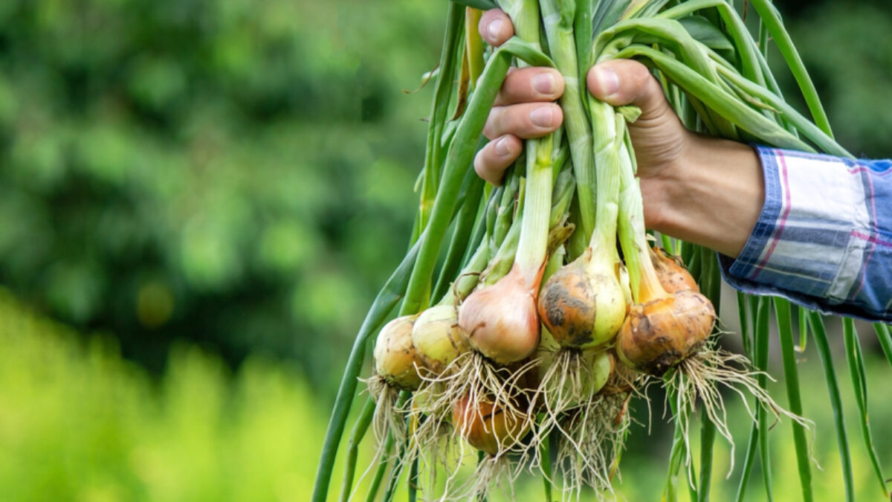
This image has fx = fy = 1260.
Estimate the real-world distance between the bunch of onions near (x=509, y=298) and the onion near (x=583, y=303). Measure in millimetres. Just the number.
42

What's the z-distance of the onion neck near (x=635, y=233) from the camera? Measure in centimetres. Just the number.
68.7

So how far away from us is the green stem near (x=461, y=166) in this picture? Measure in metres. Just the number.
0.720

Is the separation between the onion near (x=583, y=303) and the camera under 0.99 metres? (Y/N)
Y.

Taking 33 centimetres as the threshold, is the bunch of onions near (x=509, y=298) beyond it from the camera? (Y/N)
Y.

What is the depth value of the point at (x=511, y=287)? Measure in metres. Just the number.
0.677

